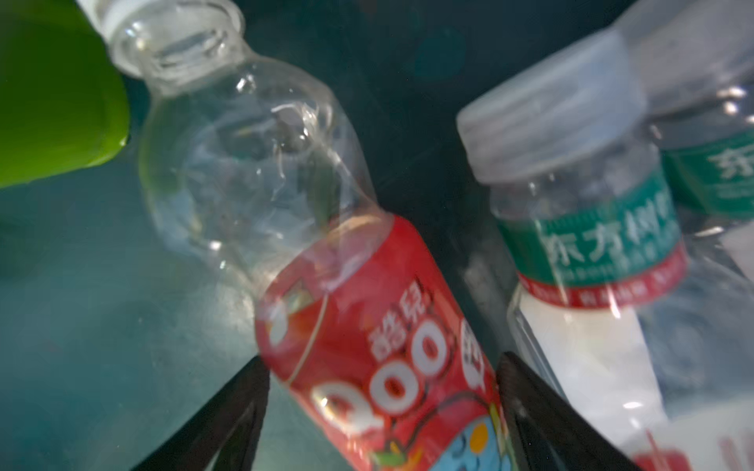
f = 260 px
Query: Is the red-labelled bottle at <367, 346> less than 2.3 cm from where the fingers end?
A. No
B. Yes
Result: A
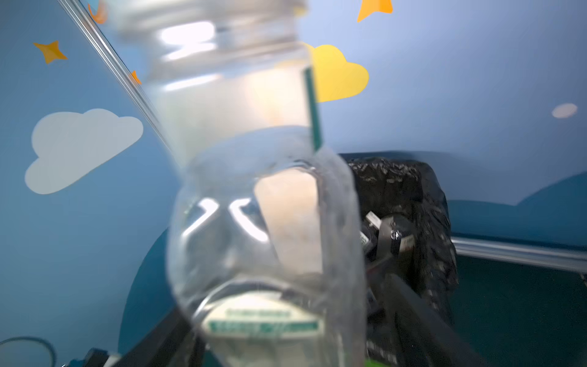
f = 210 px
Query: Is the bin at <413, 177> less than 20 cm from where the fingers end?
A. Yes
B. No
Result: B
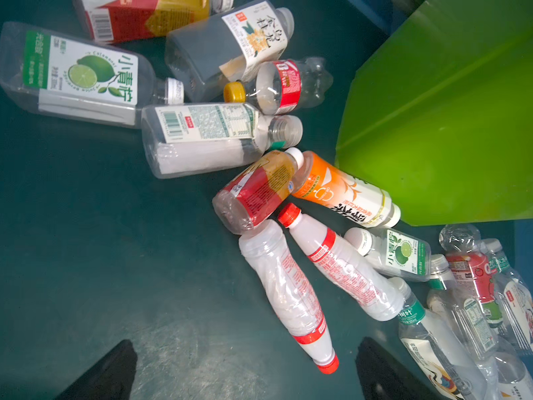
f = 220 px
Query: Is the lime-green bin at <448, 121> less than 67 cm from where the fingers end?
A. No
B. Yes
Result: B
